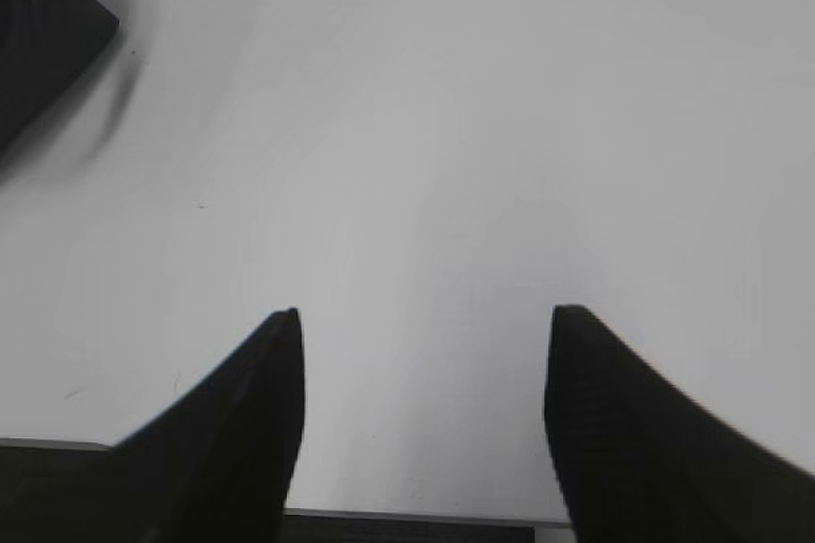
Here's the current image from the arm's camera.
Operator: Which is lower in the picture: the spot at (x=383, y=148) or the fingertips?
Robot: The fingertips.
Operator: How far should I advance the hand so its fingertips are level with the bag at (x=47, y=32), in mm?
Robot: 326 mm.
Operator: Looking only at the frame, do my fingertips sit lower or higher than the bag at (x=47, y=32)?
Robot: Lower.
